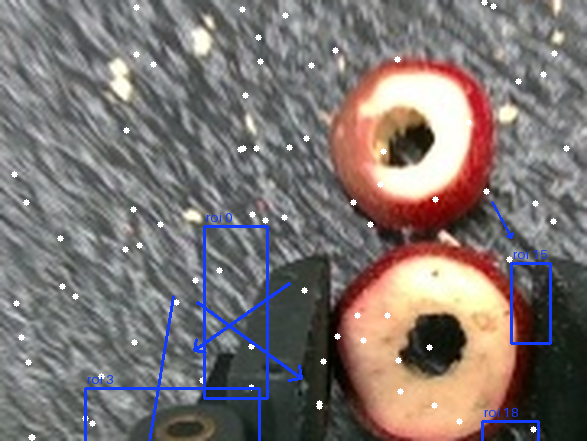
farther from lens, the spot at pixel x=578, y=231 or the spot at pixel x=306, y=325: The spot at pixel x=578, y=231.
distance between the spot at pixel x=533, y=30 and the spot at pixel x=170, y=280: 8.4 cm.
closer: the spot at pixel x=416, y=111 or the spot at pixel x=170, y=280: The spot at pixel x=416, y=111.
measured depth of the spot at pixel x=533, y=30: 12.9 cm.
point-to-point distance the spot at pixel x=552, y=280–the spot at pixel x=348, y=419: 5.2 cm.
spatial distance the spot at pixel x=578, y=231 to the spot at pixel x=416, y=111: 3.7 cm.
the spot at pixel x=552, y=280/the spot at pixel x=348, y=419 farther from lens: The spot at pixel x=348, y=419.
